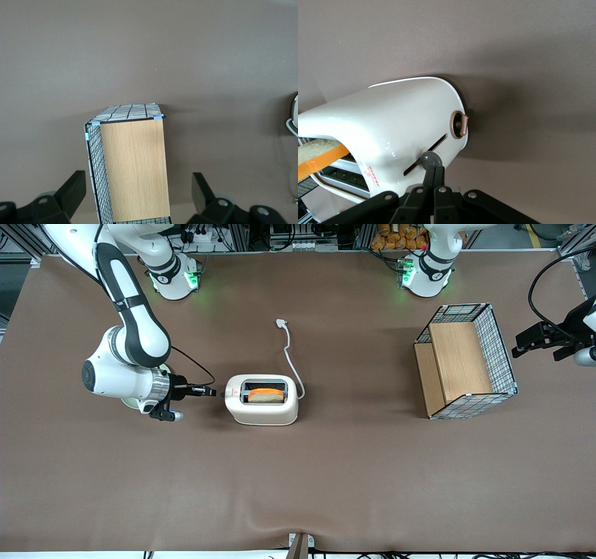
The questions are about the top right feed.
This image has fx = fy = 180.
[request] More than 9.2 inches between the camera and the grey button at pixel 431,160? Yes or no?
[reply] No.
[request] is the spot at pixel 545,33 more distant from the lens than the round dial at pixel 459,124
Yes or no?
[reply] No.
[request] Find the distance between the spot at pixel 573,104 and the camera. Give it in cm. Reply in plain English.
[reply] The z-distance from the camera to the spot at pixel 573,104 is 20.7 centimetres.
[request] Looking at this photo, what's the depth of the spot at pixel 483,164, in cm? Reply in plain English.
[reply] The camera is separated from the spot at pixel 483,164 by 30.8 centimetres.
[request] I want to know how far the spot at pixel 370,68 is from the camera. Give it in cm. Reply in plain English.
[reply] Seen from the camera, the spot at pixel 370,68 lies at a depth of 35.1 centimetres.
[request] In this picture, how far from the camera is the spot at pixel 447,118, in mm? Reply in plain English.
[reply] From the viewpoint of this photo, the spot at pixel 447,118 is 235 millimetres away.
